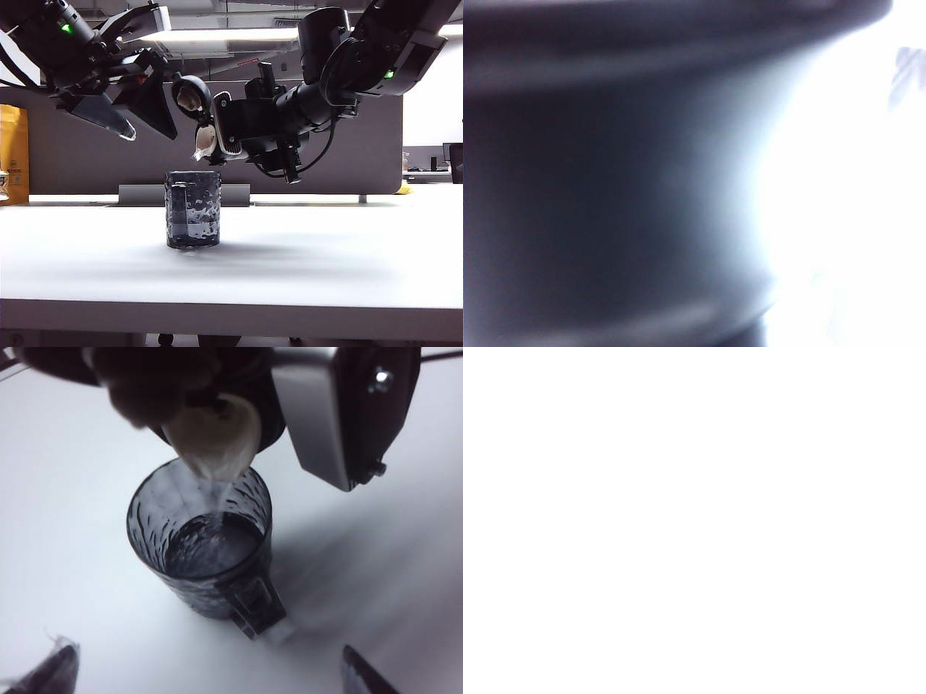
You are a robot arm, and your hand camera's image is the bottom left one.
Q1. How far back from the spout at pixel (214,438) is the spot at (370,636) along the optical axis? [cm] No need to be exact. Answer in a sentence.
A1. In this image, the spot at (370,636) is behind the spout at pixel (214,438) by roughly 10cm.

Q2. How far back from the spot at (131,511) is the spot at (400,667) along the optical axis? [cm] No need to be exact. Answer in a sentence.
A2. In this image, the spot at (400,667) is behind the spot at (131,511) by roughly 4cm.

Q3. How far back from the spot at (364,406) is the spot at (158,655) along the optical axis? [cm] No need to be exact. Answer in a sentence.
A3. In this image, the spot at (158,655) is behind the spot at (364,406) by roughly 14cm.

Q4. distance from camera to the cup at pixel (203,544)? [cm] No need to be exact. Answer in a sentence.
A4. From where the picture was taken, the cup at pixel (203,544) is about 26cm away.

